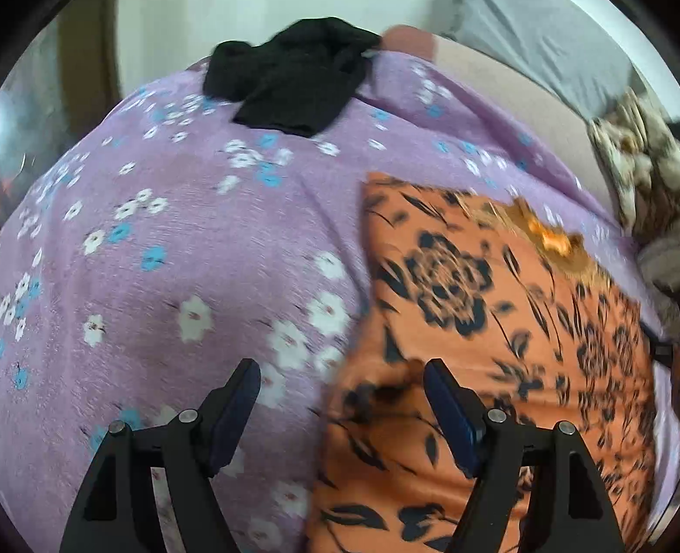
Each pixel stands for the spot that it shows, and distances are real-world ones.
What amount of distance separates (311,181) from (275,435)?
19.7cm

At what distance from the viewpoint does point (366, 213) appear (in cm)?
19.8

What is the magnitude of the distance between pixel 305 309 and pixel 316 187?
11.9 centimetres

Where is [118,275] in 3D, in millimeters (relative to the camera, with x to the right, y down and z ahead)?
(-149, -3, 134)

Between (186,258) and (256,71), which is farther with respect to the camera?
(256,71)

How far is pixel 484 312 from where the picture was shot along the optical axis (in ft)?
0.484

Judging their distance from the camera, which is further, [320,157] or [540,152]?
[540,152]

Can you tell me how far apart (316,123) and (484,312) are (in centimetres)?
27.6

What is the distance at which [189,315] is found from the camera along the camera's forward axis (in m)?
0.130

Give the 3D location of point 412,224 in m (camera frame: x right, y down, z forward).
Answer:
(0.050, -0.036, 0.180)

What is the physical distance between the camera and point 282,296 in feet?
0.489

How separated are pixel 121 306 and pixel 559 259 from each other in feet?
1.339

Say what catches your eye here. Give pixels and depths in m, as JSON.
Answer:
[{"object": "orange garment", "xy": [471, 319], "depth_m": 0.142}, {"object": "crumpled black garment", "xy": [289, 81], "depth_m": 0.279}, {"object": "purple floral bedsheet", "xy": [189, 254], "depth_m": 0.154}]

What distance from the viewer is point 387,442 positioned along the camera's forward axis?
103 mm

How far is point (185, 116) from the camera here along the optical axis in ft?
0.931

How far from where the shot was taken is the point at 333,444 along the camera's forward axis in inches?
3.87

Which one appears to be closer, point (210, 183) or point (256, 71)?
point (210, 183)

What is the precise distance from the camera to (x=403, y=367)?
0.118m
